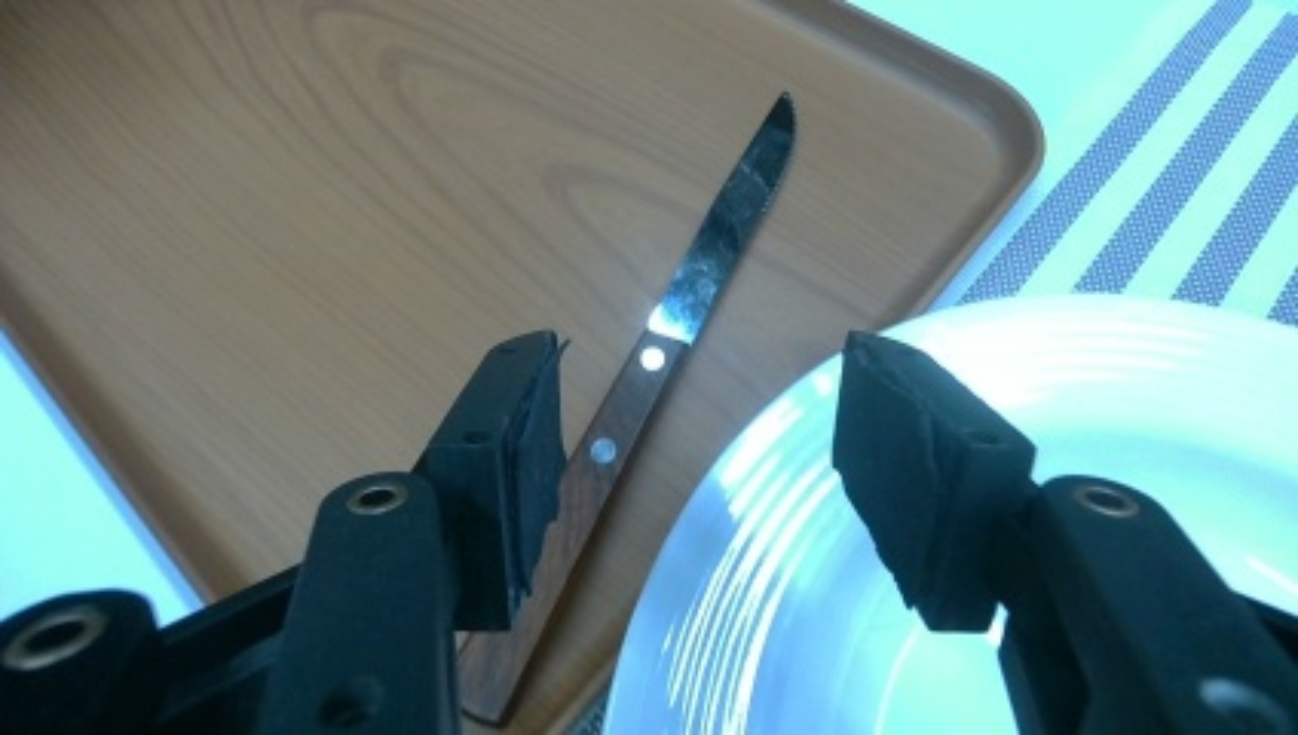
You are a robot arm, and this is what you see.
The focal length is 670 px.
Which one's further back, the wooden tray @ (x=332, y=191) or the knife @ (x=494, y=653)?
wooden tray
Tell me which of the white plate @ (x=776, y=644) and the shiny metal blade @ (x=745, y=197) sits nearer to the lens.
white plate
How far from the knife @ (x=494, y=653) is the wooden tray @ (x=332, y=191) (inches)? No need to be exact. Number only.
6
